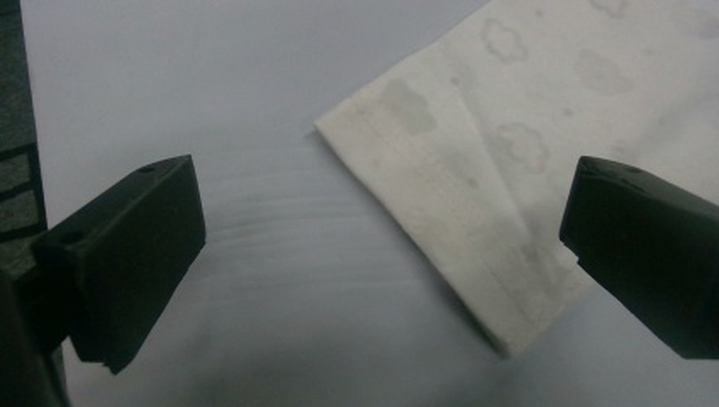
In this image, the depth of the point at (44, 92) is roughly 4.5 in.
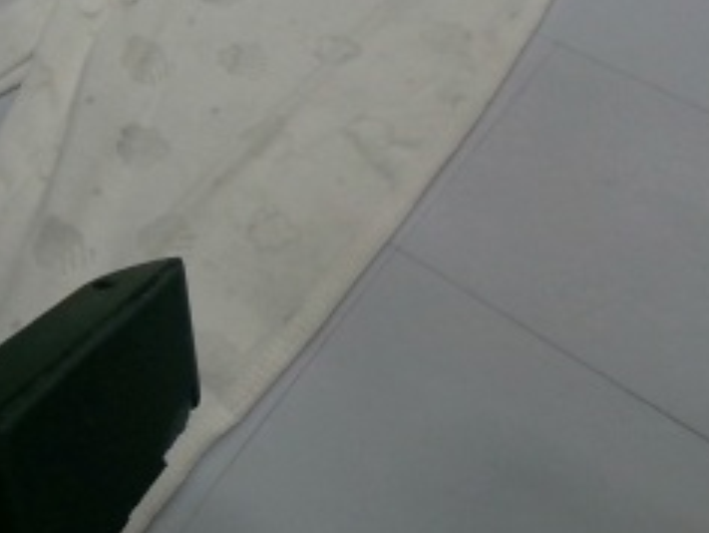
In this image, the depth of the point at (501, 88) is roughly 8.2 in.
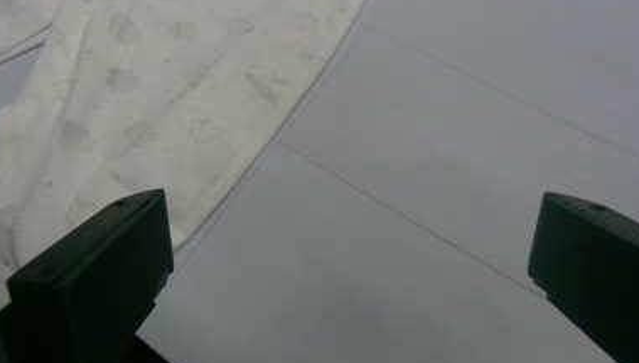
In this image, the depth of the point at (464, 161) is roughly 7.3 in.
